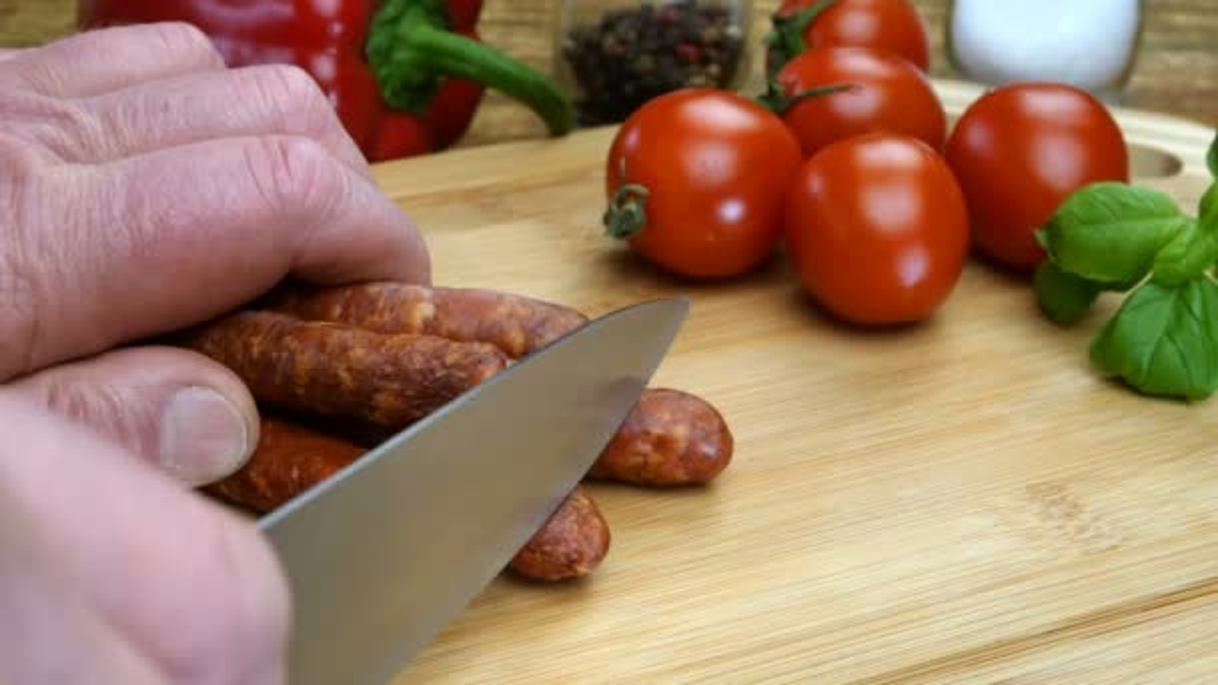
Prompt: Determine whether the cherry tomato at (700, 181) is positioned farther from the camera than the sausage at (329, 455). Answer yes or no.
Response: yes

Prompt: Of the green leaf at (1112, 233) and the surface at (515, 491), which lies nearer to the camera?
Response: the surface at (515, 491)

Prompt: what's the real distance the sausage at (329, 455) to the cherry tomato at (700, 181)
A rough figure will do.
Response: 0.14 metres

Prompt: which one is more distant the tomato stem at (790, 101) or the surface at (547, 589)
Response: the tomato stem at (790, 101)

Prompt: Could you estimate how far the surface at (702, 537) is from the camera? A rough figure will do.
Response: 0.45 metres

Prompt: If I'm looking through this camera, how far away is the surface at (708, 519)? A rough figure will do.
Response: 0.46 metres

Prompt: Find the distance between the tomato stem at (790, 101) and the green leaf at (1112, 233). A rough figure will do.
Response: 0.10 metres

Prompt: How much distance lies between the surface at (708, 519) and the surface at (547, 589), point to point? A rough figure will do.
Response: 0.04 metres

